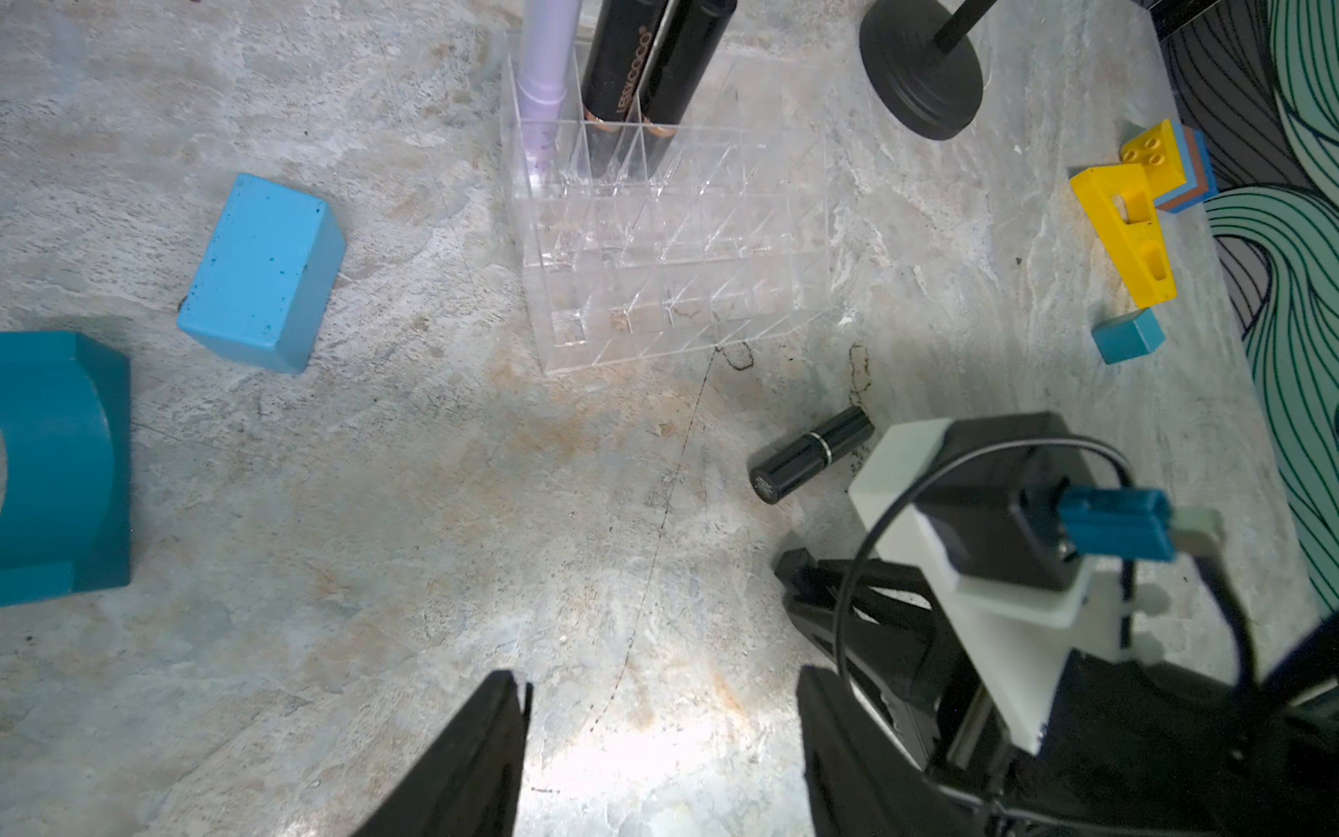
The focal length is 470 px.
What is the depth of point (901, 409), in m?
0.297
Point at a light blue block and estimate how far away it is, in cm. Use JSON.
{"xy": [253, 309], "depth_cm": 15.8}
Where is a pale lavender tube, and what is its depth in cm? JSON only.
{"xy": [546, 77], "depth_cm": 16.0}
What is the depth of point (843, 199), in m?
0.314
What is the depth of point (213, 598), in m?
0.163
